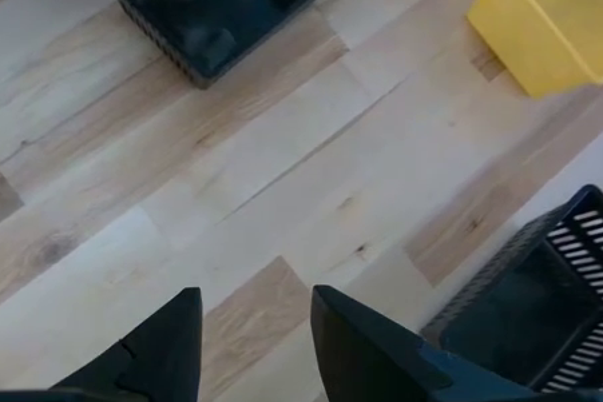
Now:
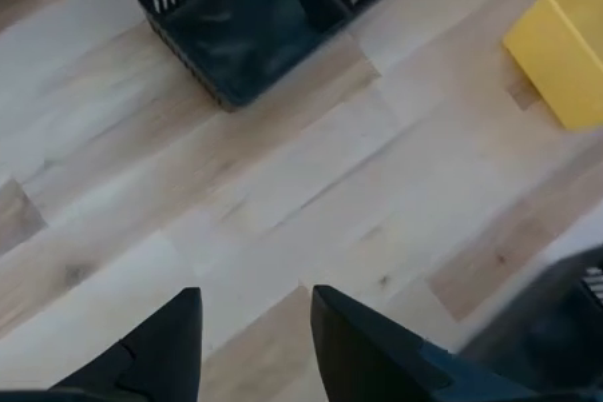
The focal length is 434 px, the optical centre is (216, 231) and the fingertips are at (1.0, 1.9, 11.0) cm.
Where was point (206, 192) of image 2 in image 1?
[182, 167]
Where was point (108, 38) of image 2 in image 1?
[81, 20]
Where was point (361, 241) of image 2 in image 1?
[337, 211]
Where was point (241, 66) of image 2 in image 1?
[211, 43]
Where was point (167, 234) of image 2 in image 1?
[145, 209]
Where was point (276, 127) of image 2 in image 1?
[248, 102]
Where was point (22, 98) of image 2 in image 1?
out of view
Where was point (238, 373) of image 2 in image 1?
[219, 342]
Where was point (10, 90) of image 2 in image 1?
out of view
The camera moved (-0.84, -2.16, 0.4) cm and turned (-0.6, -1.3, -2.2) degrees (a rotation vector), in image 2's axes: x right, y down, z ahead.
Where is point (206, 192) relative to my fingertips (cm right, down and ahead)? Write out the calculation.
Match in image 1: (182, 167)
Lens distortion: small
With the camera's turn undone = (182, 167) rotated by (0.6, 1.3, 2.2) degrees = (194, 161)
Parallax in y = 161 - 192 = -31 px
Pixels from centre = 161 - 231 = -70 px
Depth = (focal length * move down - pixels from centre * move ahead) / parallax = (434 * (-2.16) - (-70) * 0.4) / (-31) = (-937.44 - (-28)) / (-31) = -909.44 / (-31) = 29.3 cm
Right of the camera = (x - centre x) * depth / focal length = (206 - 216) * 29.3 / 434 = -0.7 cm
Down from the camera = (y - centre y) * depth / focal length = (192 - 231) * 29.3 / 434 = -2.6 cm
From the fingertips = (right, down, depth) - fingertips = (-0.7, -2.6, 29.3) - (1.0, 1.9, 11.0) = (-1.7, -4.5, 18.3) cm
Would the fingertips close on that exact spot? no
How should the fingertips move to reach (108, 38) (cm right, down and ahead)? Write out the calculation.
Match in image 1: (81, 20)
Lens distortion: small
With the camera's turn undone = (81, 20) rotated by (0.6, 1.3, 2.2) degrees = (99, 11)
Parallax in y = 11 - 38 = -27 px
Pixels from centre = 11 - 231 = -220 px
Depth = (focal length * move down - pixels from centre * move ahead) / parallax = (434 * (-2.16) - (-220) * 0.4) / (-27) = (-937.44 - (-88)) / (-27) = -849.44 / (-27) = 31.5 cm
Right of the camera ~ -7.9 cm
Down from the camera ~ -14.1 cm
From the fingertips = (right, down, depth) - fingertips = (-7.9, -14.1, 31.5) - (1.0, 1.9, 11.0) = (-8.9, -16.0, 20.5) cm
Would the fingertips close on that exact spot? no
